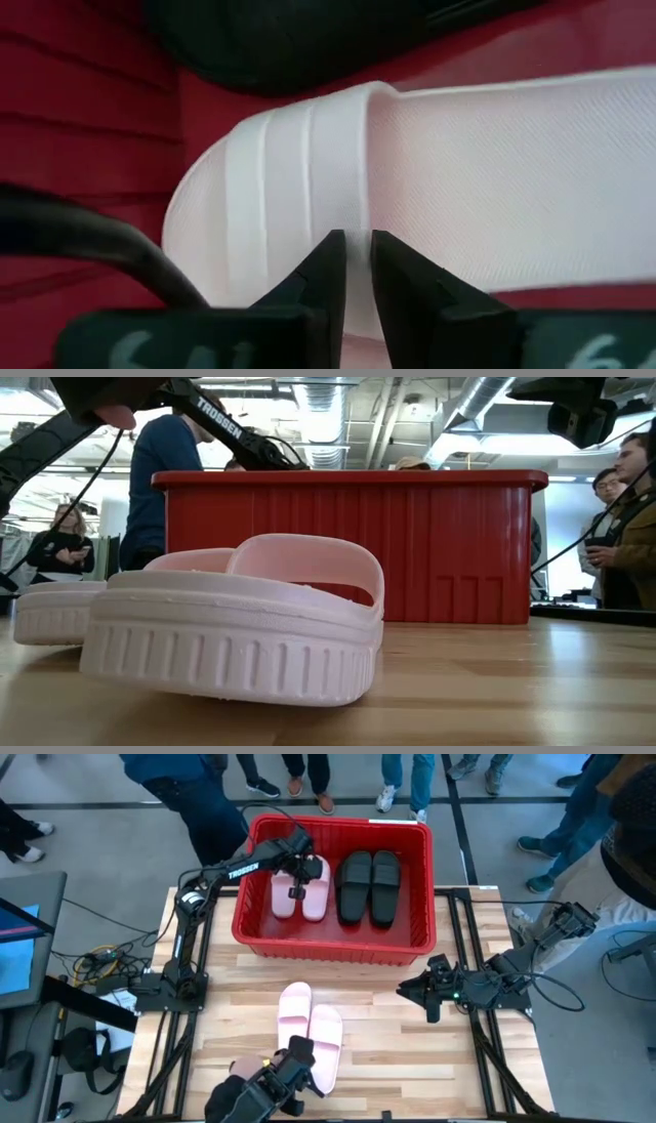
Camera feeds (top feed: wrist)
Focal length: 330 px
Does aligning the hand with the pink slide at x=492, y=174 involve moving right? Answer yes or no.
yes
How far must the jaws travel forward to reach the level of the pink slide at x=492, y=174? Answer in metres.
roughly 0.031 m
